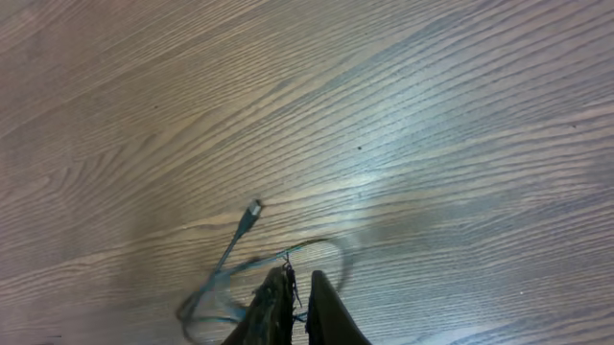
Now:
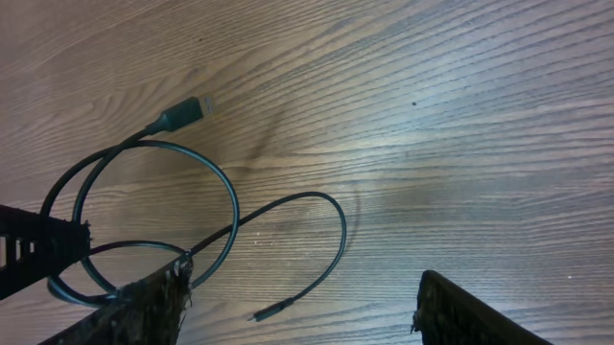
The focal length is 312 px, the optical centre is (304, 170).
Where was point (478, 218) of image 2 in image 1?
[432, 247]
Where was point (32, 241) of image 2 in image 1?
moved
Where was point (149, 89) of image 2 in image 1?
[107, 157]
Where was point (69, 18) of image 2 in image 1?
[23, 96]
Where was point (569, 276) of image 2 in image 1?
[521, 292]
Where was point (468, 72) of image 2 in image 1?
[402, 115]
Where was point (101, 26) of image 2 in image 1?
[56, 101]
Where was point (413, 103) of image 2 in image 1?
[359, 148]
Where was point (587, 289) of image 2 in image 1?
[538, 302]
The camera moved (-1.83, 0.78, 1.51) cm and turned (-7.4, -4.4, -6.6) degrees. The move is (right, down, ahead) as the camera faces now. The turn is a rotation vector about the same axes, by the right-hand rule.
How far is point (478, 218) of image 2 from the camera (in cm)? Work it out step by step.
In image 1: (432, 247)
Lens distortion: small
Corrected for the turn = (432, 247) rotated by (7.4, 4.4, 6.6) degrees = (449, 223)
Shift in x = 449 - 478 = -29 px
Pixels from centre = 449 - 304 = 145 px
Depth = (focal length * move right - pixels from centre * move ahead) / shift = (312 * (-1.83) - 145 * 1.51) / (-29) = (-570.96 - 218.95) / (-29) = -789.91 / (-29) = 27.2 cm
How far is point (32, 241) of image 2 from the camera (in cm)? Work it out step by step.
In image 1: it moved, so can't triangulate
Depth by eye ≈ 13.8 cm
